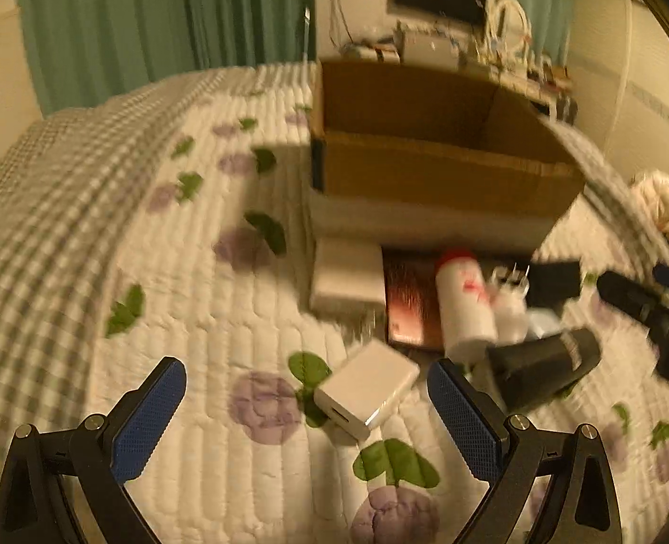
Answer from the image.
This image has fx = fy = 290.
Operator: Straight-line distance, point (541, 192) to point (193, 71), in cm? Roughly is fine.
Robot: About 235 centimeters
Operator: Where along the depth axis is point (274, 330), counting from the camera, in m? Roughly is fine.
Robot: About 0.18 meters
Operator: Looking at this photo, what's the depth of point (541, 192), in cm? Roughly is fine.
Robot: About 16 centimeters
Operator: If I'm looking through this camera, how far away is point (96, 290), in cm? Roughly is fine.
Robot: About 16 centimeters
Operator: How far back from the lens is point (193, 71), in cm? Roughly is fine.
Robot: About 161 centimeters
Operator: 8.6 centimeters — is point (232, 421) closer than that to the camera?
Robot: No
